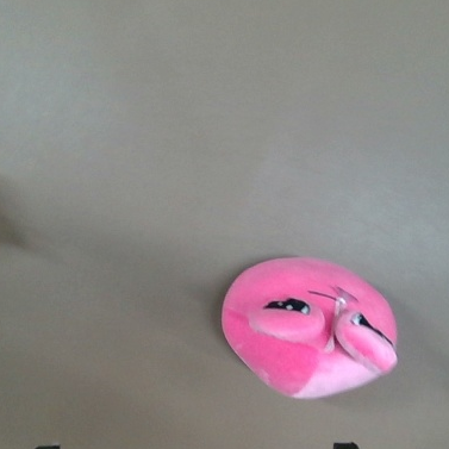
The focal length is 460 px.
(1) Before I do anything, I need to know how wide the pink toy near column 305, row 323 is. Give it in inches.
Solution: 7.2 inches.
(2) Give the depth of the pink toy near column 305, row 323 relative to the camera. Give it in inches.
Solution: 14.8 inches.
